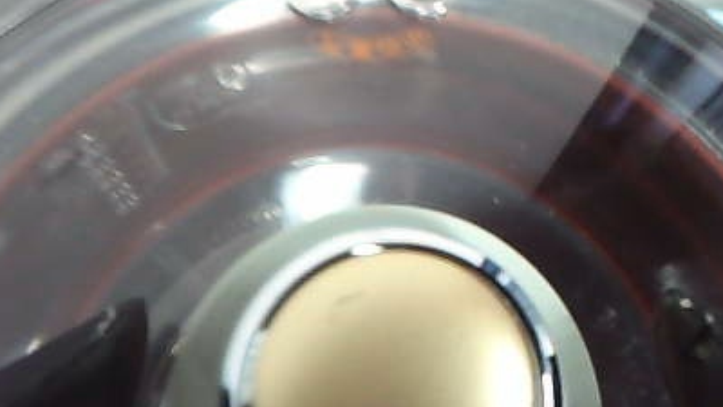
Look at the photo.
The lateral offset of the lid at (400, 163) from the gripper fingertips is 1 mm left.
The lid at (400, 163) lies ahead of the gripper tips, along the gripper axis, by 89 mm.
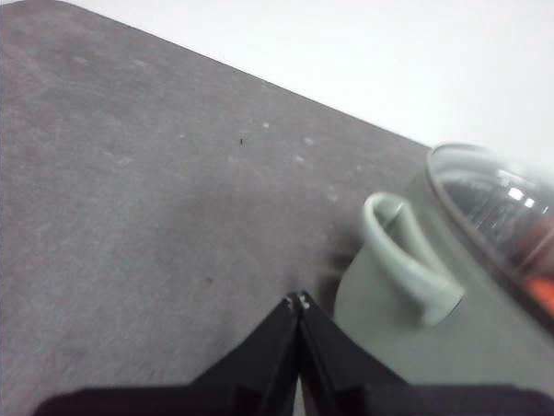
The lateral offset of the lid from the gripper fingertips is 183 mm right.
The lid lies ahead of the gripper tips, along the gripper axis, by 202 mm.
